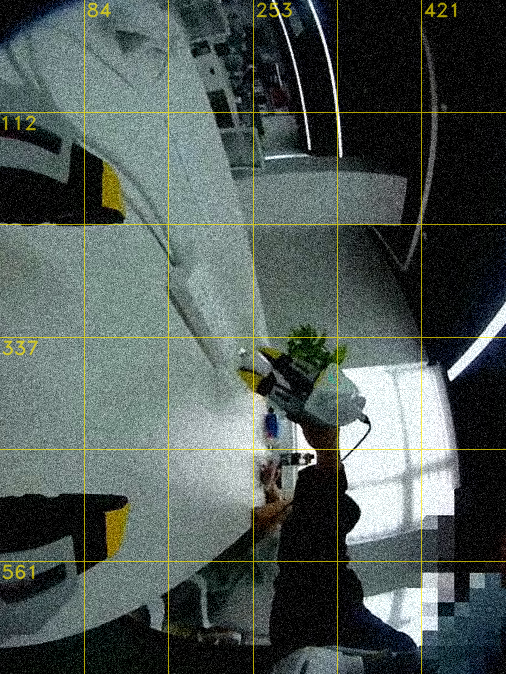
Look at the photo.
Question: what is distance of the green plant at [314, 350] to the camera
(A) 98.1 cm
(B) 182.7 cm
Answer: A

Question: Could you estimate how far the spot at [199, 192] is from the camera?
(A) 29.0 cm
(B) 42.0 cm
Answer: B

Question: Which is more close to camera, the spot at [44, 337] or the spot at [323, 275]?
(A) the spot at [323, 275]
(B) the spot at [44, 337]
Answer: B

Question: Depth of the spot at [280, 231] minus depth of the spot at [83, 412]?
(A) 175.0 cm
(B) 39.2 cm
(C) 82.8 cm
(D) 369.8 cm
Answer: D

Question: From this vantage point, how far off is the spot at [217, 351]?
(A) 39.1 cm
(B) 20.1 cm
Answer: A

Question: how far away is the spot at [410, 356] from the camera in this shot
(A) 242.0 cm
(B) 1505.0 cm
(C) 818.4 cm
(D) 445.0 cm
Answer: A

